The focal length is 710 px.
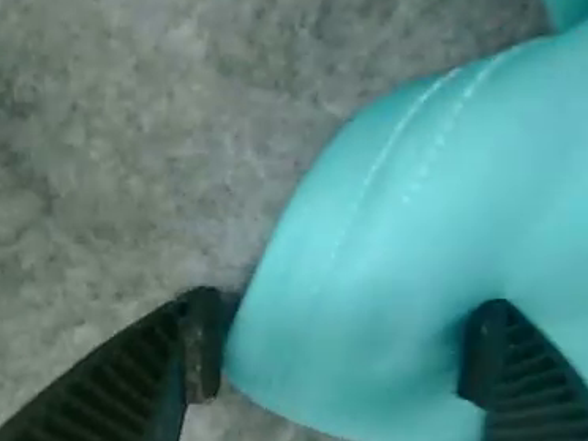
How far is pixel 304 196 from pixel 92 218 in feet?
0.131

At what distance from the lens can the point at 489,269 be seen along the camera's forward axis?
141 mm

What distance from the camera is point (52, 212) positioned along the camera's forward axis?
0.423 feet

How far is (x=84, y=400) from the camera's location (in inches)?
3.98

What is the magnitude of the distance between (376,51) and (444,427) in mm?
80

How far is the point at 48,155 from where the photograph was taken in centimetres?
12.5

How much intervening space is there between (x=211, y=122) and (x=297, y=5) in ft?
0.084

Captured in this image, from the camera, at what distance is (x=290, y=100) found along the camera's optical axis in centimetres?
12.7

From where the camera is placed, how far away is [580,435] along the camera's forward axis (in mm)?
97

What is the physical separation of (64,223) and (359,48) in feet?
0.204

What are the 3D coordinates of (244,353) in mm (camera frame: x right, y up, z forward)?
(-10, -27, 146)

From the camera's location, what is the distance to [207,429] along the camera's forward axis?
0.153 meters

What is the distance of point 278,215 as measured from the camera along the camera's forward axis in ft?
0.443

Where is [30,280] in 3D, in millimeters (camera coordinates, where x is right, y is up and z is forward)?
(-49, -11, 133)

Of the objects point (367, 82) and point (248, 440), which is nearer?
point (367, 82)

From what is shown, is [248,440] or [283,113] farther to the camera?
[248,440]

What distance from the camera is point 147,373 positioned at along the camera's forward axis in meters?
0.110

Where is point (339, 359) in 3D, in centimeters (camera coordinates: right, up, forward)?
(0.9, -2.8, 14.6)

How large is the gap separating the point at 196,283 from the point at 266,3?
54 millimetres

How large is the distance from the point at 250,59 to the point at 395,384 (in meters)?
0.073

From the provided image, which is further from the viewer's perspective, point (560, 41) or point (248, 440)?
point (248, 440)
